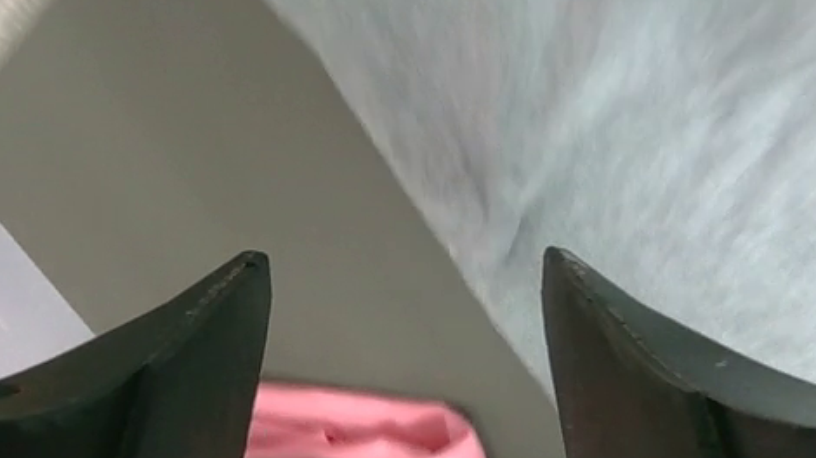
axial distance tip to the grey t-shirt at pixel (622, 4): 0.08 m
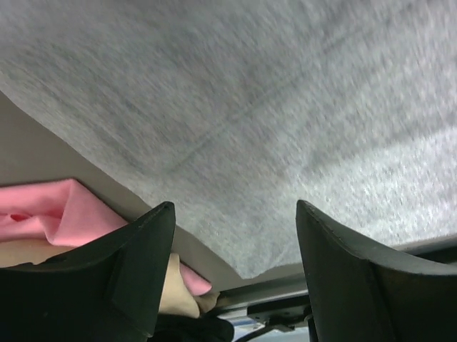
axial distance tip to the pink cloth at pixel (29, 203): 0.02 m
